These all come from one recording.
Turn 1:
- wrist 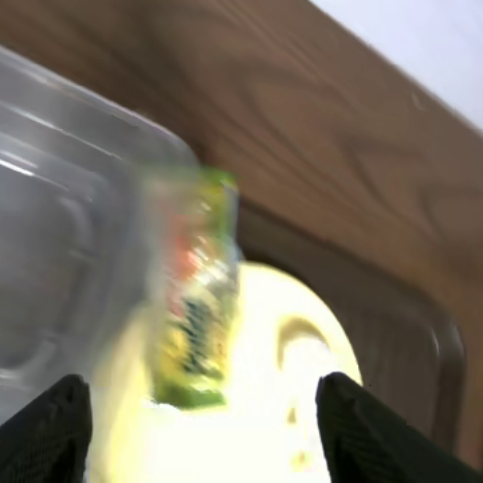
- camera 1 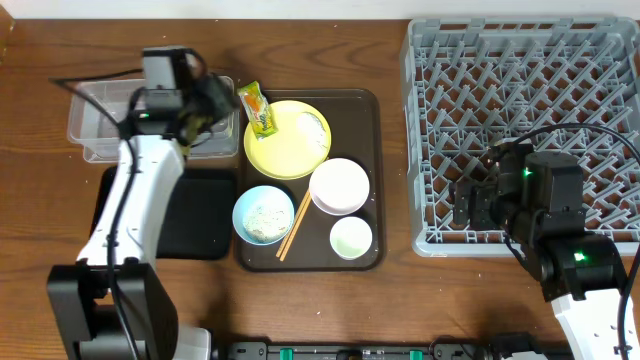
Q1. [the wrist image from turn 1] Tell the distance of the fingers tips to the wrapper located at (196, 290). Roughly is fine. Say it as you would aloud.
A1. six inches

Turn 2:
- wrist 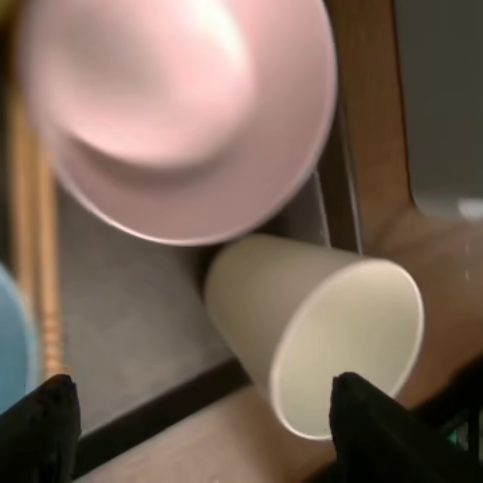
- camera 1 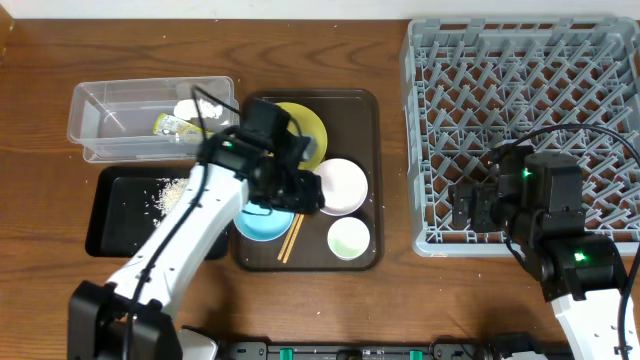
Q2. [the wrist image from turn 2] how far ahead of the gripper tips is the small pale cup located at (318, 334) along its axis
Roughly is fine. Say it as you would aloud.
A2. four inches

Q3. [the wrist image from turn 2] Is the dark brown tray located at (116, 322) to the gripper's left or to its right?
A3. left

